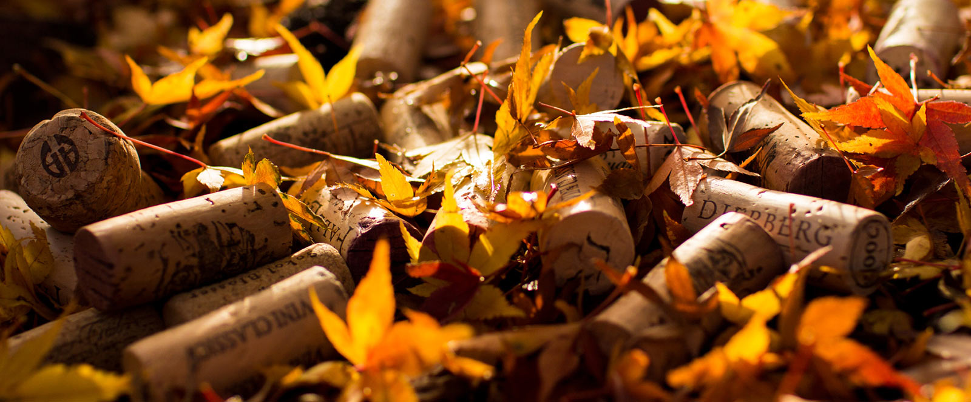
the cork top at (75, 170) distance from viewpoint:
16cm
the maple leaf at (463, 263) z distance from camera:
15cm
depth gap the surface at (862, 19) vs the surface at (701, 251):
10cm
